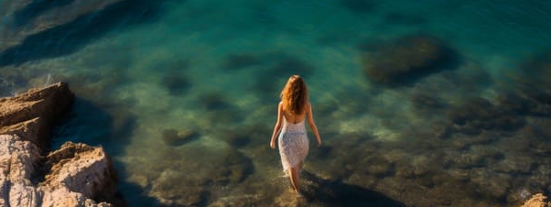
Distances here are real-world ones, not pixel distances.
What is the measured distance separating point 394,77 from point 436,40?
2398 mm

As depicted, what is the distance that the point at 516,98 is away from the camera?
42.4 feet

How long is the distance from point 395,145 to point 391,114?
1.29 metres

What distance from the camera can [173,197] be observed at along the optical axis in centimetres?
1005

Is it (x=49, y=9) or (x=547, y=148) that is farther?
(x=49, y=9)

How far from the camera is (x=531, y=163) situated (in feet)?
35.3

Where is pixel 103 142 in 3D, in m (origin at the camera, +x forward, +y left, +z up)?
(11.66, 3.62, -0.82)

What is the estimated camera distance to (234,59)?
1477 cm

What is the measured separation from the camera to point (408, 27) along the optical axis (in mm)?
15894

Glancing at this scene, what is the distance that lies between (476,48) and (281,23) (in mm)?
5624

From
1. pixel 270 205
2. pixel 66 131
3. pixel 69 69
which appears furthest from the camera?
pixel 69 69

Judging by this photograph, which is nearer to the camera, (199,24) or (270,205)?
(270,205)

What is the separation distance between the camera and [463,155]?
36.1ft

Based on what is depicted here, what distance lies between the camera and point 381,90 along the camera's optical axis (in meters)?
13.4

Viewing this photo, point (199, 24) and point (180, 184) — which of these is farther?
point (199, 24)

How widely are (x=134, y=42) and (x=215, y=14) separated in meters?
2.72

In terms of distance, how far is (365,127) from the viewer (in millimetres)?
12118

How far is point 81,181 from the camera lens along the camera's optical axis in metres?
8.80

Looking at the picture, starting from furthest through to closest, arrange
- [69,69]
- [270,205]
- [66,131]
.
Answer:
[69,69], [66,131], [270,205]

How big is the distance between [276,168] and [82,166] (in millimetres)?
3619

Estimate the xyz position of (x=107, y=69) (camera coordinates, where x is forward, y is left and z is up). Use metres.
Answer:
(14.20, 4.33, 0.89)

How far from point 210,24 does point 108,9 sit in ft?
10.3

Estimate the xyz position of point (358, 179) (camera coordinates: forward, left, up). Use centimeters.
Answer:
(1031, -157, -145)
